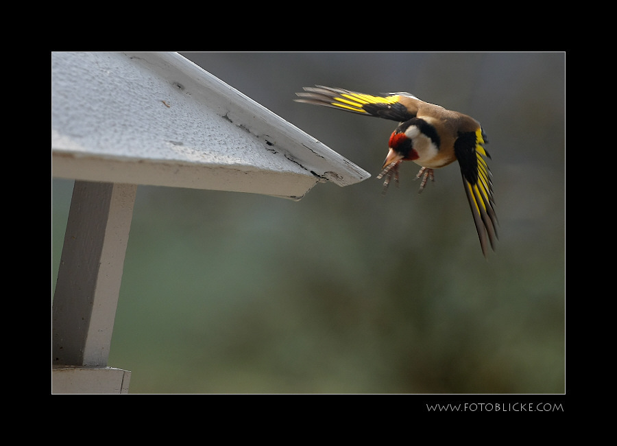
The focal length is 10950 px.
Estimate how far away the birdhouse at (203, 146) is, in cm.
784.5
